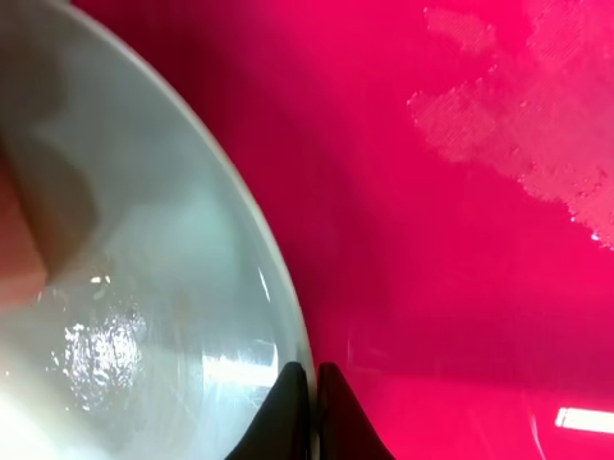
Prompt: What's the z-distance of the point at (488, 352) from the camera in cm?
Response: 9.5 centimetres.

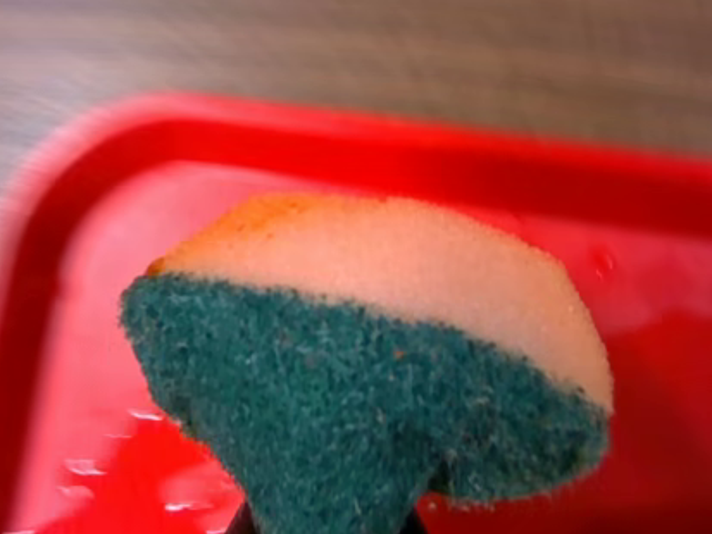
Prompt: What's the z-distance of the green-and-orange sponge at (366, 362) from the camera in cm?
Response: 6.7 centimetres.

